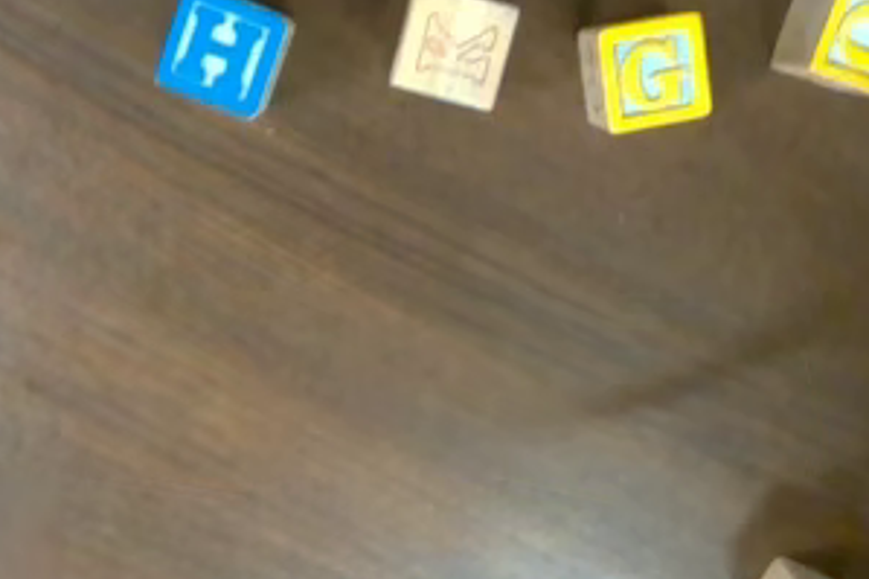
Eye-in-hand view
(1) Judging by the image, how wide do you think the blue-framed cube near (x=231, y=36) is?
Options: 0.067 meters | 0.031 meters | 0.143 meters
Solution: 0.031 meters
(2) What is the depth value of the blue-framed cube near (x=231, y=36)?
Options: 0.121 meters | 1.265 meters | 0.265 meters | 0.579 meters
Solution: 0.265 meters
